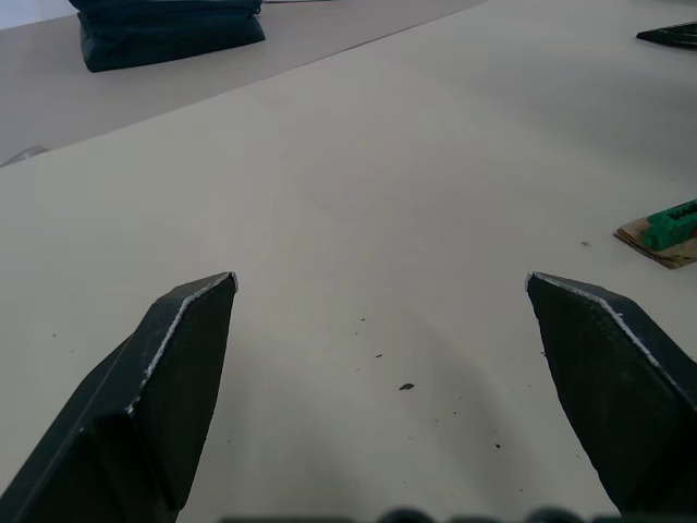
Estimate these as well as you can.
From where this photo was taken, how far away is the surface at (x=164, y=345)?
The surface at (x=164, y=345) sits about 6.5 cm away.

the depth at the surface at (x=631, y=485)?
About 6.6 cm.

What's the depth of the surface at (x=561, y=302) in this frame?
Around 8.6 cm.

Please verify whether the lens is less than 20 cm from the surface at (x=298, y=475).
yes

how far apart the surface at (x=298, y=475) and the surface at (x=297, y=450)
I get 0.7 cm.

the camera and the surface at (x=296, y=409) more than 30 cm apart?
no

